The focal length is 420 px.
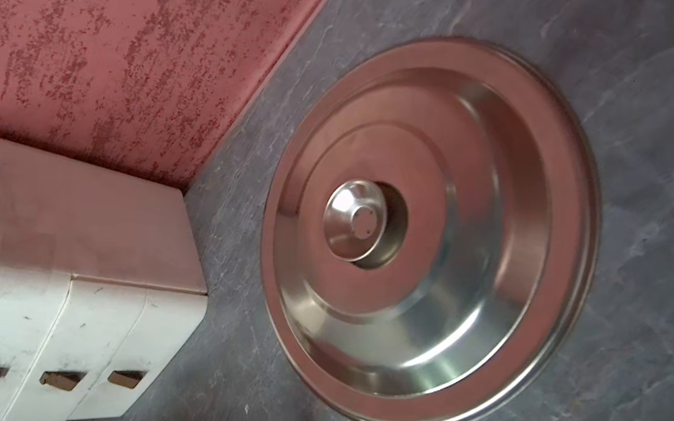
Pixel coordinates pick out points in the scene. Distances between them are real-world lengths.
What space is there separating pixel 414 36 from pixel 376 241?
0.518 ft

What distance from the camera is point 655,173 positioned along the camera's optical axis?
237 millimetres

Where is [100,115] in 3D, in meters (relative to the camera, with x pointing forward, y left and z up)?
(0.442, 0.275, 0.104)

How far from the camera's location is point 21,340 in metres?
0.348

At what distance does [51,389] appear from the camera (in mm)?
417

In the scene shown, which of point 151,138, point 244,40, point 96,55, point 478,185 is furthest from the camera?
point 151,138

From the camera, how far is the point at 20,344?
0.350 metres

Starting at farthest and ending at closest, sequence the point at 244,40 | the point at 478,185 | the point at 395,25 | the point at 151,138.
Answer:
the point at 151,138 → the point at 244,40 → the point at 395,25 → the point at 478,185

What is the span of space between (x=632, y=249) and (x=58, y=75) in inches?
18.88

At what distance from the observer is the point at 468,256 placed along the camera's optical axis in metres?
0.276

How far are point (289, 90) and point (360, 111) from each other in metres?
0.122

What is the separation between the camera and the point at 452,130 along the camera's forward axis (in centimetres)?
29.5

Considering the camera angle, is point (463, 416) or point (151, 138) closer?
point (463, 416)

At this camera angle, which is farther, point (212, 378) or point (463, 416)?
point (212, 378)

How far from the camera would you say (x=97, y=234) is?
398mm

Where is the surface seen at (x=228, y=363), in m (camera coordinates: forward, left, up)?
(0.414, 0.113, -0.146)

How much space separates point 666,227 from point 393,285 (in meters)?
0.135

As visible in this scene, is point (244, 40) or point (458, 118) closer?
point (458, 118)

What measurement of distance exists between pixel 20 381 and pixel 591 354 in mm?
498

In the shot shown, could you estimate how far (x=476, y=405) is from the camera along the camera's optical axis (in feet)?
0.855

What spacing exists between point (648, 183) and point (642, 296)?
51 millimetres

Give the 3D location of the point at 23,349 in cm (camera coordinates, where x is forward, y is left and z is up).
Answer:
(35.7, 31.0, -12.9)

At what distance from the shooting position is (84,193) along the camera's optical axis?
1.391 ft
